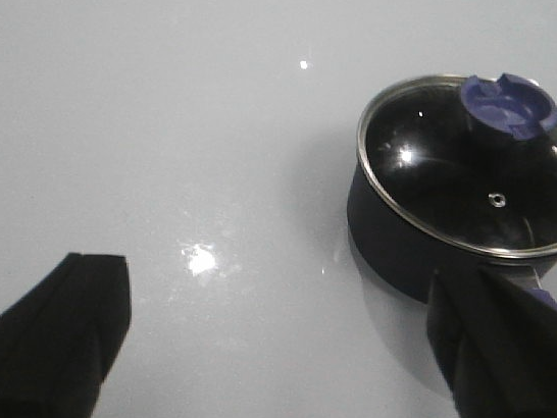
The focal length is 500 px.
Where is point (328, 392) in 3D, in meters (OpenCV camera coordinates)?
(0.033, 0.118, 0.334)

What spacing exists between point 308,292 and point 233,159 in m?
0.141

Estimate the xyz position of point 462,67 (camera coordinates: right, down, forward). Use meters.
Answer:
(0.202, -0.155, 0.540)

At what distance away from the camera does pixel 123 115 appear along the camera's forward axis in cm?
46.7

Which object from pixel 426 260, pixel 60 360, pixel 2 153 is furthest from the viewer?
pixel 2 153

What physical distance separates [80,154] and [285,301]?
0.221 metres

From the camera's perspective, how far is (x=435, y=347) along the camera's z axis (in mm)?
105

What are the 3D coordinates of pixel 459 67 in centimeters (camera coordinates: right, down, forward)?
(19.8, -15.5, 54.0)

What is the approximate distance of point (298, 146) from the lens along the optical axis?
0.455m

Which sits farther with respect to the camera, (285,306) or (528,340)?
(285,306)

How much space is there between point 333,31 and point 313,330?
36.2cm

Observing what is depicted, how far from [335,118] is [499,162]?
0.190m

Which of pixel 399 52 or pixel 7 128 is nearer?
pixel 7 128

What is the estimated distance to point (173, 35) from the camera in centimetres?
54.7

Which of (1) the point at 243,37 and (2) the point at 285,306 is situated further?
(1) the point at 243,37

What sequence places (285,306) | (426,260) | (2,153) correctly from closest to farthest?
(426,260) < (285,306) < (2,153)

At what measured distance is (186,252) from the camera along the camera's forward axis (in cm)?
38.6

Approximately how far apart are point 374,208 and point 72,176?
9.96 inches

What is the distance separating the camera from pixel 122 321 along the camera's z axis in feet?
0.342

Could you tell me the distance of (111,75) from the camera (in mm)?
499

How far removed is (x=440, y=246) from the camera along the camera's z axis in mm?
303

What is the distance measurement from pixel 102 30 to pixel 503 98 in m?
0.426

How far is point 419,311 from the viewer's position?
36.8 centimetres
